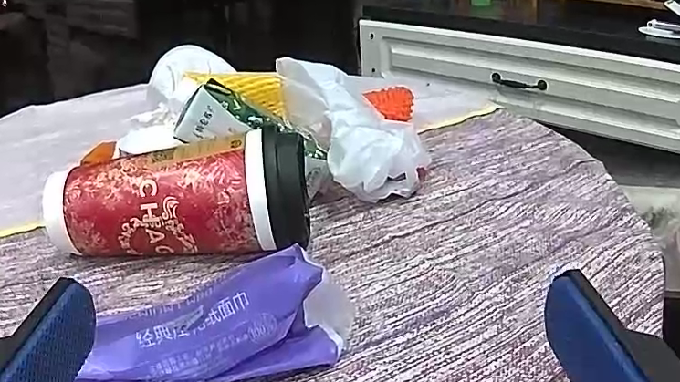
What's the grasp width for the red paper cup, in cm? No need to be exact. Tell me briefly. -> Width-wise, the red paper cup comes in at 7 cm.
Which has the larger depth value, the black lid or the purple plastic packet? Answer in a sentence. -> Of the black lid and the purple plastic packet, the more distant from the viewpoint is the black lid.
Between the white plastic bag at pixel (376, 155) and the red paper cup, which is nearer the lens? Answer in a sentence. -> Of the red paper cup and the white plastic bag at pixel (376, 155), the lower depth value goes to the red paper cup.
